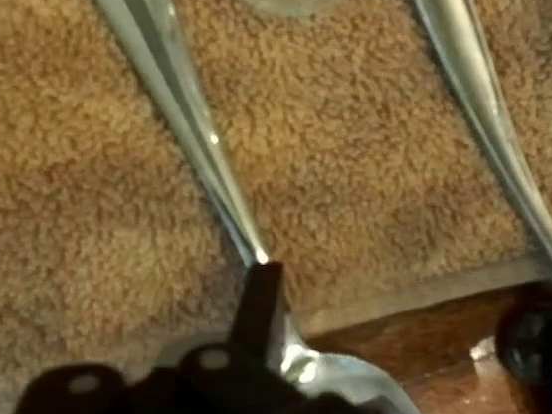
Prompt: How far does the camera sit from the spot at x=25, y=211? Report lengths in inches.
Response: About 6.1 in.

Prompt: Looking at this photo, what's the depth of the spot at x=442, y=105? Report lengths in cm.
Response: Maybe 18.1 cm.

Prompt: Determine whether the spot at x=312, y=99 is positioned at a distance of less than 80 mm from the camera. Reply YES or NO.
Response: NO

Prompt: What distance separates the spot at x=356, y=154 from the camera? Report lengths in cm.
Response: Depth: 17.4 cm.

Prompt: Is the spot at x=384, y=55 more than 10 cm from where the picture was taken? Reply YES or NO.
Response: YES

